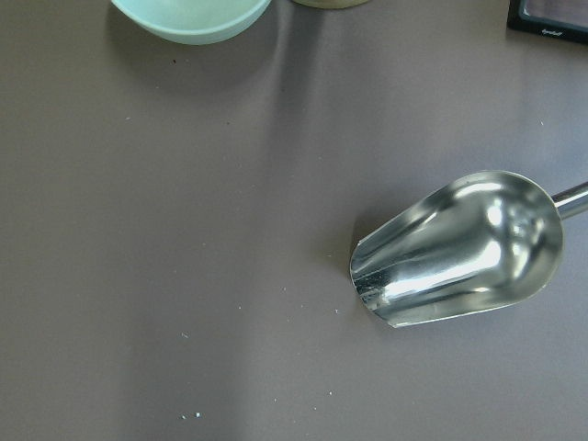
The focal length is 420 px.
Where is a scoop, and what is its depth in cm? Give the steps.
Position in the image: (459, 249)
Opposite edges: (350, 271), (562, 224)
Span in the image = √((562 − 350)² + (271 − 224)²) = 217 px
True span ≈ 15.3 cm
Depth = focal length × true span / span in the image = 420 × 15.3 / 217 = 29.6 cm
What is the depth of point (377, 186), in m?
0.337
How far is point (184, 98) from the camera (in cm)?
33.5
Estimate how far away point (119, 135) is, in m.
0.332
